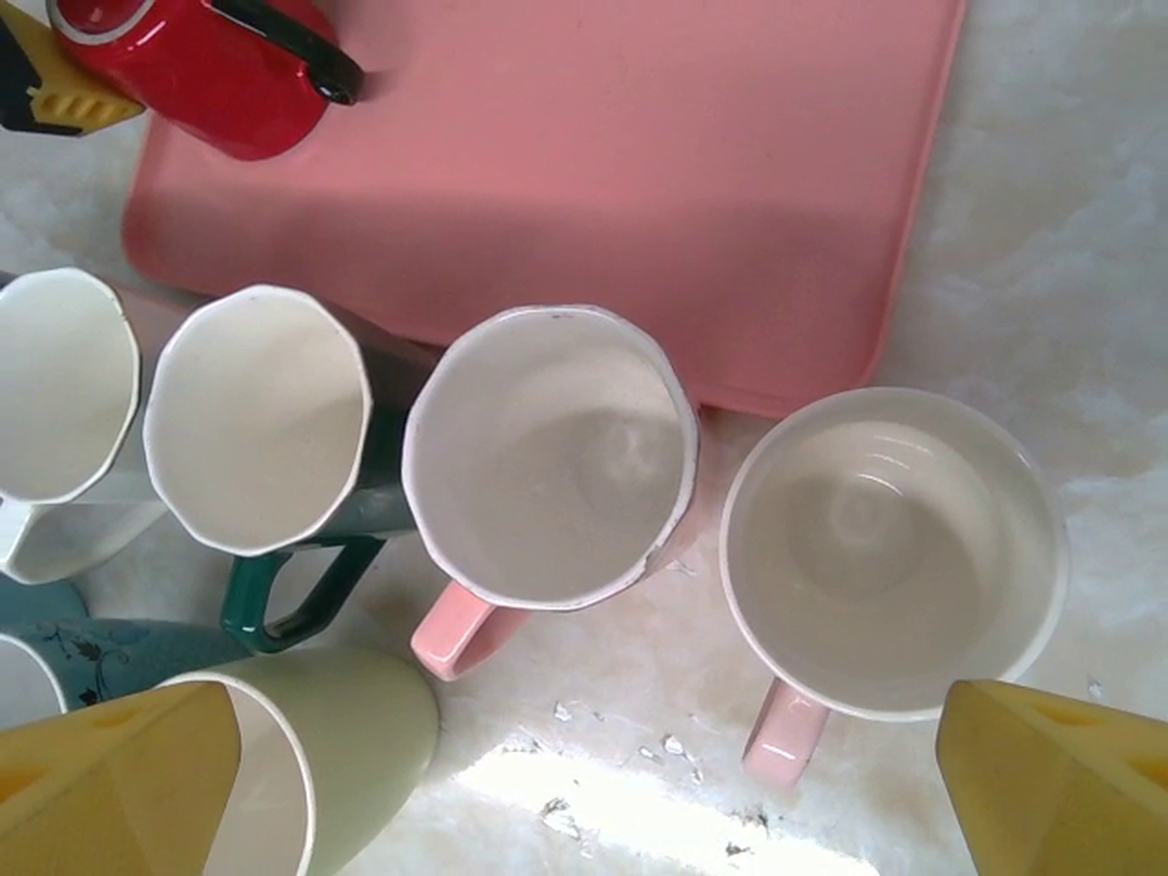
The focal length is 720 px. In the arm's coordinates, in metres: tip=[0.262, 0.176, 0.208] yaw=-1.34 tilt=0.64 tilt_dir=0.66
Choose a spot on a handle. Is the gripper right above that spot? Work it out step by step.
Handle: at (464, 628)
Going straight down, the gripper lands at: (735, 594)
Error right in the image: about -0.067 m
Error up in the image: about -0.003 m
Image right, in the arm's axes = (cos(yaw), sin(yaw)) = (cos(-1.34), sin(-1.34)) = (0.229, -0.973)
Image up, in the arm's axes = (-sin(yaw), cos(yaw)) = (0.973, 0.229)
Move = error right * image right + error up * image up = -0.067 * (0.229, -0.973) + (-0.003) * (0.973, 0.229) = (-0.018, 0.065) m
Goal = tip + move = (0.262, 0.176) + (-0.018, 0.065) = (0.244, 0.241) m
Distance to move = sqrt((-0.018)^2 + 0.065^2) = 0.067 m
Lined up (within 0.02 m)? 0.067 >= 0.02, so no
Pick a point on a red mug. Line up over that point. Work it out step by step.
Red mug: at (245, 73)
Going straight down, the gripper lands at: (735, 594)
Error right in the image: about -0.204 m
Error up in the image: about 0.230 m
Image right, in the arm's axes = (cos(yaw), sin(yaw)) = (cos(-1.34), sin(-1.34)) = (0.229, -0.973)
Image up, in the arm's axes = (-sin(yaw), cos(yaw)) = (0.973, 0.229)
Move = error right * image right + error up * image up = -0.204 * (0.229, -0.973) + 0.230 * (0.973, 0.229) = (0.177, 0.251) m
Goal = tip + move = (0.262, 0.176) + (0.177, 0.251) = (0.439, 0.427) m
Distance to move = sqrt(0.177^2 + 0.251^2) = 0.307 m
Already lined up (within 0.02 m)? 0.307 >= 0.02, so no
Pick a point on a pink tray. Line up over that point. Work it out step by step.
Pink tray: at (699, 168)
Going straight down, the gripper lands at: (735, 594)
Error right in the image: about -0.008 m
Error up in the image: about 0.175 m
Image right, in the arm's axes = (cos(yaw), sin(yaw)) = (cos(-1.34), sin(-1.34)) = (0.229, -0.973)
Image up, in the arm's axes = (-sin(yaw), cos(yaw)) = (0.973, 0.229)
Move = error right * image right + error up * image up = -0.008 * (0.229, -0.973) + 0.175 * (0.973, 0.229) = (0.168, 0.048) m
Goal = tip + move = (0.262, 0.176) + (0.168, 0.048) = (0.430, 0.224) m
Distance to move = sqrt(0.168^2 + 0.048^2) = 0.175 m
Already lined up (within 0.02 m)? 0.175 >= 0.02, so no
